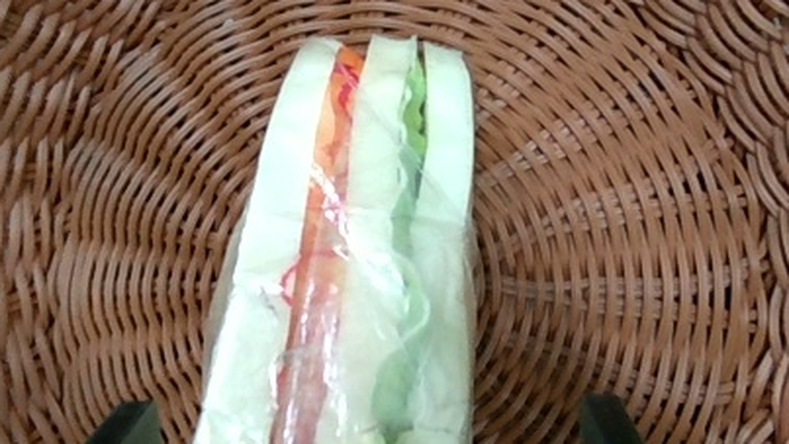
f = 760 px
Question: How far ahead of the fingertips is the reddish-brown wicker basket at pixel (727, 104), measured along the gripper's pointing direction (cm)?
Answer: 5.7 cm forward.

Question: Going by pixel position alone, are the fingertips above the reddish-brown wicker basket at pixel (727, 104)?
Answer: No.

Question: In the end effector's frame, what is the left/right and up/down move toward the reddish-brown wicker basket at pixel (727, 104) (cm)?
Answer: The gripper should go 9.8 cm right and 5.2 cm up.

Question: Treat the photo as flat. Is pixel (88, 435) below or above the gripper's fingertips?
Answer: In the photo, pixel (88, 435) is below the gripper's fingertips.

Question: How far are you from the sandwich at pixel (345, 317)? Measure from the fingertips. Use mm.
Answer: 23 mm in a straight line.

